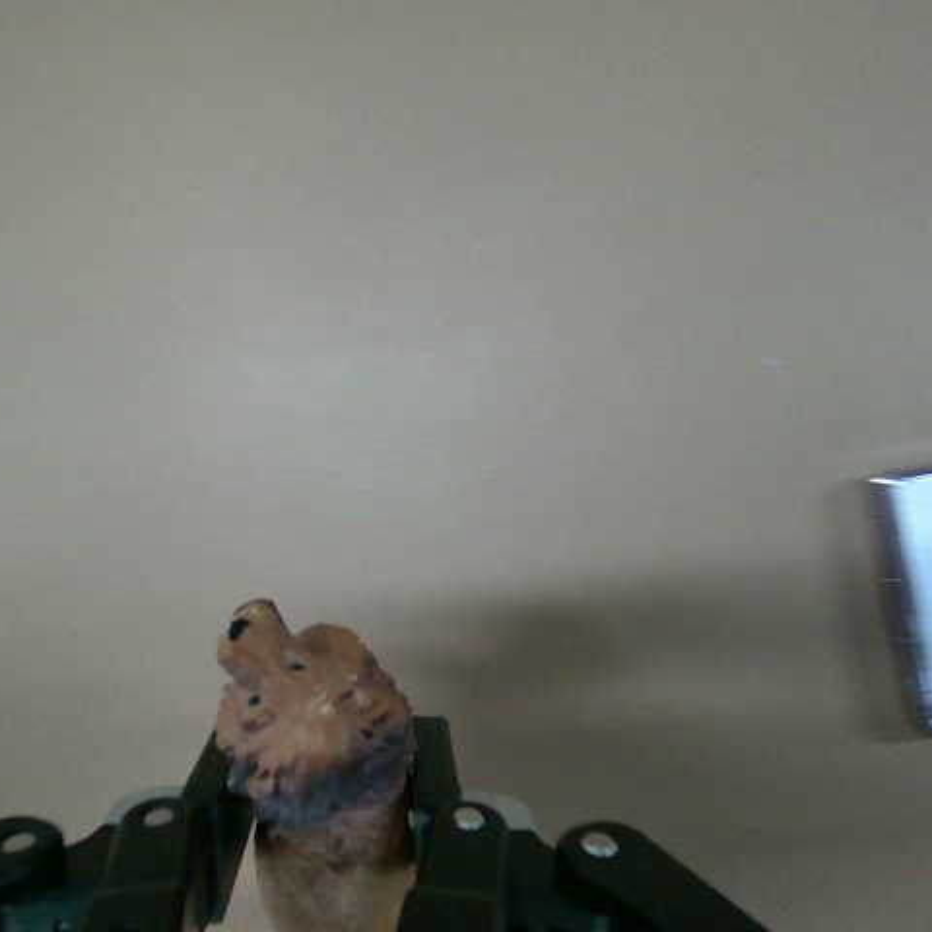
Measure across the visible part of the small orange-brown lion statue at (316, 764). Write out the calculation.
True size: about 3.2 cm
Edges: (232, 766), (411, 763)
Size in pixels = sqrt((411 - 232)^2 + (766 - 763)^2) = 179 px
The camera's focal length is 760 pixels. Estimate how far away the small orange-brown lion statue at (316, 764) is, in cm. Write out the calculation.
Depth = focal length * true size / size in pixels = 760 * 3.2 / 179 = 13.6 cm
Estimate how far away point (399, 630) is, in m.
0.267
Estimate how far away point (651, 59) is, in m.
0.257
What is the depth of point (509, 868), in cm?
11.0
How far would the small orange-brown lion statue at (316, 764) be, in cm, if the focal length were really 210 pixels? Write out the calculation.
Depth = focal length * true size / size in pixels = 210 * 3.2 / 179 = 3.8 cm
